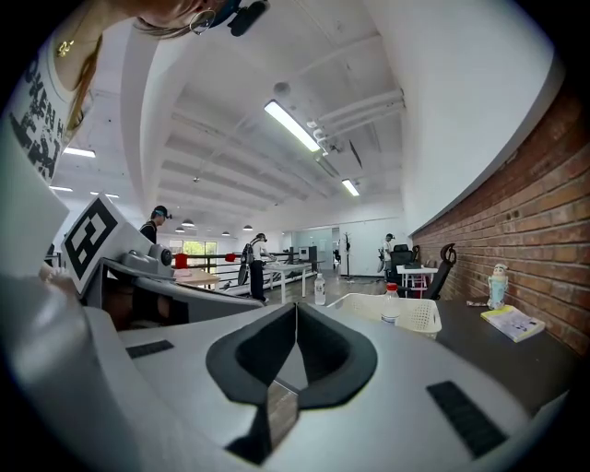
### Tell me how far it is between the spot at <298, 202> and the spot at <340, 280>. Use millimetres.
4097 millimetres

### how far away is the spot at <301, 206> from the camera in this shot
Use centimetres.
663.7 centimetres

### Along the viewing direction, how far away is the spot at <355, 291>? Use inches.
130.9 inches

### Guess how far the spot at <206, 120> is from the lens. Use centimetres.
191.0 centimetres

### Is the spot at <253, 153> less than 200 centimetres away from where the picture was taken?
no

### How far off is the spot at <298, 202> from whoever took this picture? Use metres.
6.742 metres

